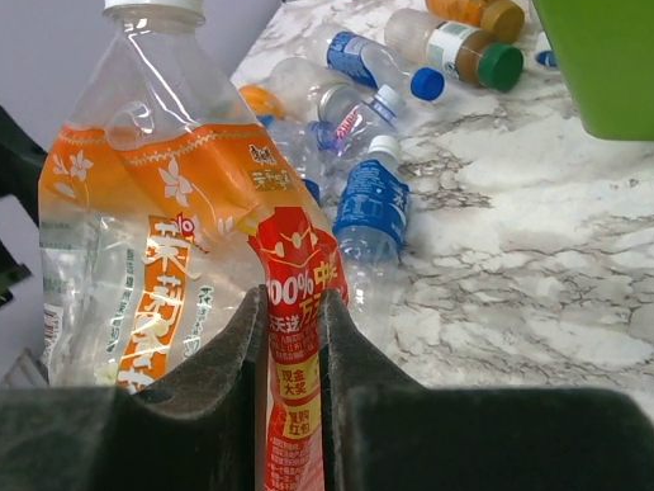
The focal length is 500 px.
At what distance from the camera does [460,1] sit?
1.629 ft

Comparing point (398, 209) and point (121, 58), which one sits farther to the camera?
point (398, 209)

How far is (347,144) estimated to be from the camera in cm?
52.2

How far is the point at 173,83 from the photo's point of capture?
0.142m

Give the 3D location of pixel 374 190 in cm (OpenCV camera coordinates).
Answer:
(4.0, -4.6, 42.3)

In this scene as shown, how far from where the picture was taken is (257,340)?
10.4 centimetres

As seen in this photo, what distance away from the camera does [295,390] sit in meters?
0.139

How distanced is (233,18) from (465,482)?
3.116 feet

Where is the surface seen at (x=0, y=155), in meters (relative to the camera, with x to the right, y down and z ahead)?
(-0.172, -0.047, 0.256)

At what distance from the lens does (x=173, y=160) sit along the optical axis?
139 mm

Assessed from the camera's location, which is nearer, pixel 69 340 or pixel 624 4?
pixel 69 340

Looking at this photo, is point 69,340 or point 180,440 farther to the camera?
point 69,340

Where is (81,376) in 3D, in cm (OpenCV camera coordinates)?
(-8.7, 4.6, 17.5)

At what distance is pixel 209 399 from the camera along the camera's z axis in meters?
0.072

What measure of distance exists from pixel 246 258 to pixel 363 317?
306 mm

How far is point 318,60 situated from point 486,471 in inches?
24.64

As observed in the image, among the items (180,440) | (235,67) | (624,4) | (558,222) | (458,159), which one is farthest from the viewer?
(235,67)

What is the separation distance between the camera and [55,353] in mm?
185

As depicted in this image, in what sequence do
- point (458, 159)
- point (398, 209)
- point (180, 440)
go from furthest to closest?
point (458, 159)
point (398, 209)
point (180, 440)

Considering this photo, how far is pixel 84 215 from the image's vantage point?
0.573 ft

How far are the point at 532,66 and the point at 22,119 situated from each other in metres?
0.659

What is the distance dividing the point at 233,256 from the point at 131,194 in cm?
4.4

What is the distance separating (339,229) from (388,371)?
1.115ft
